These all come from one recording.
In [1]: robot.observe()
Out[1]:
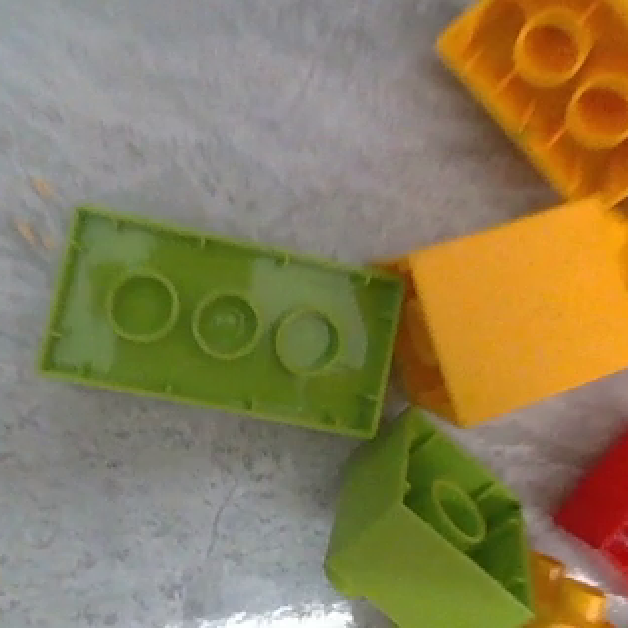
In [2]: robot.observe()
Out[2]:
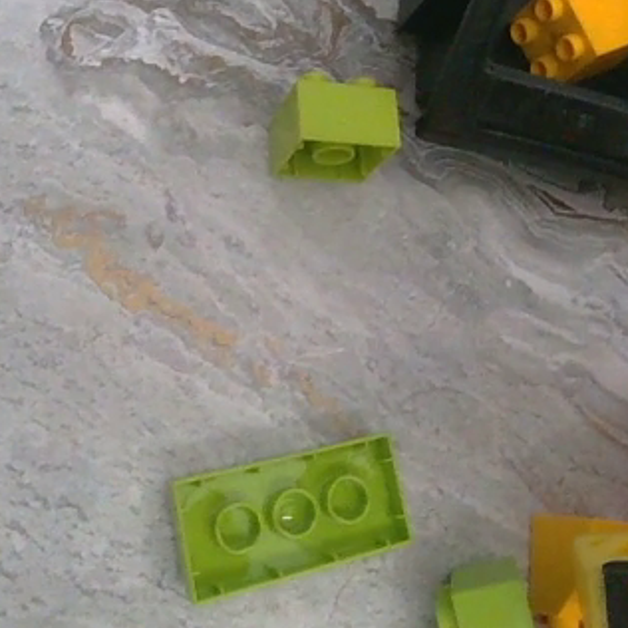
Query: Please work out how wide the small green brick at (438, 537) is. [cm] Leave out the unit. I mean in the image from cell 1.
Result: 4.3
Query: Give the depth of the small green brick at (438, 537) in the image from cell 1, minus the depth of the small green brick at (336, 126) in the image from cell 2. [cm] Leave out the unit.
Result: -9.9
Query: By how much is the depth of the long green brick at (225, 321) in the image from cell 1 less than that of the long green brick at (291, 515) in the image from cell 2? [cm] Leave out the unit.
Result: 6.7
